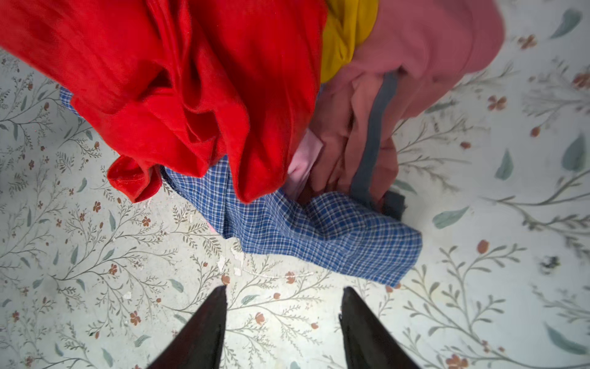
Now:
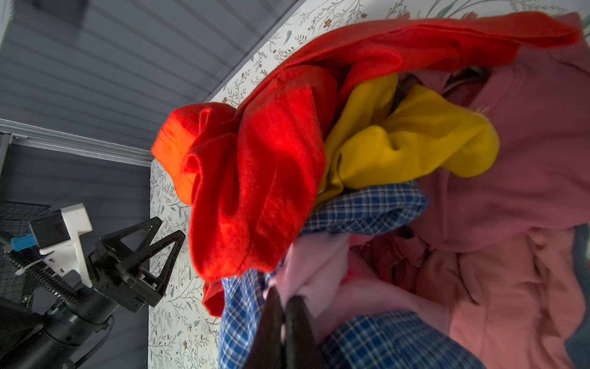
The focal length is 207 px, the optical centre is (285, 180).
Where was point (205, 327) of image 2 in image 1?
[52, 286]
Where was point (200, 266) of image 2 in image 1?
moved
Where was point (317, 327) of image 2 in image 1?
moved
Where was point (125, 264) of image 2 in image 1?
out of view
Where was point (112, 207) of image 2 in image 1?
out of view
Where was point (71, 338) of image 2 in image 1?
out of view
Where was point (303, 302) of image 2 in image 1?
moved
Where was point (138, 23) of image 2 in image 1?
out of view
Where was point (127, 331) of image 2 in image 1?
out of view
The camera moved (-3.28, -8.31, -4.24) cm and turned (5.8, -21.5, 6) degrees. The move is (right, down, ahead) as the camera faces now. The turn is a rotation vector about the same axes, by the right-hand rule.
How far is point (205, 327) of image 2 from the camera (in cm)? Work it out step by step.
In image 1: (52, 286)
Lens distortion: small, but non-square pixels can throw off triangulation
Depth: about 47.8 cm
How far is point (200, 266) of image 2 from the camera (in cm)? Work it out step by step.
In image 1: it moved, so can't triangulate
Depth: about 8.2 cm
